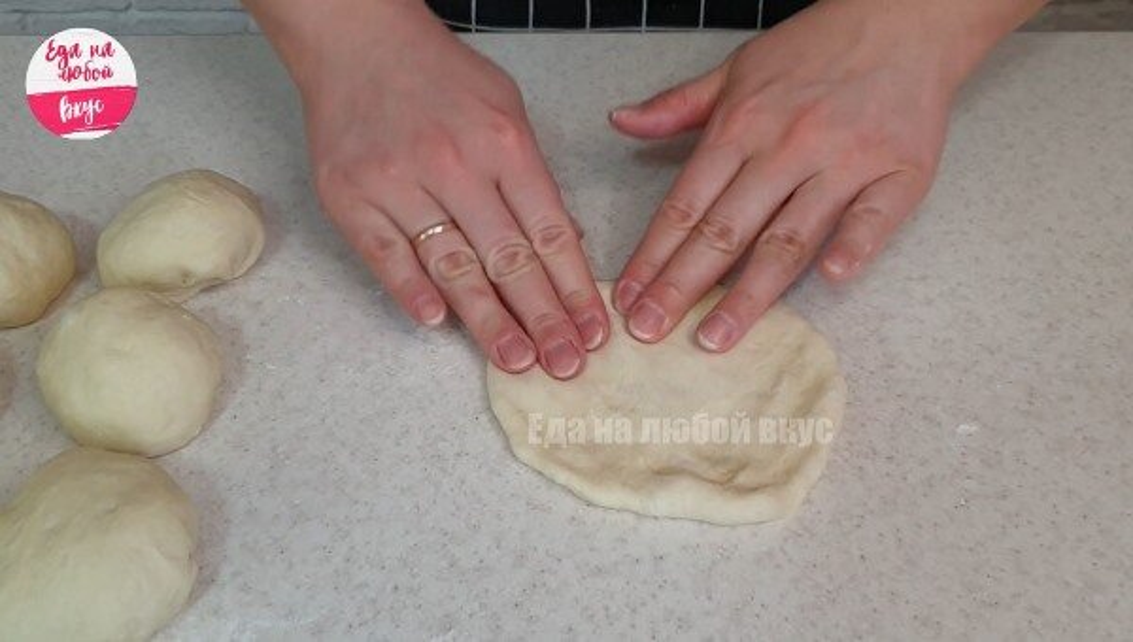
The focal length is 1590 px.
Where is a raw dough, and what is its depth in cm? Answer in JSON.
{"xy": [688, 420], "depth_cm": 63.9}
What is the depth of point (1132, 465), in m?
0.626
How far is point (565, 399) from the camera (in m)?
0.645
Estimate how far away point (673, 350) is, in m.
0.660
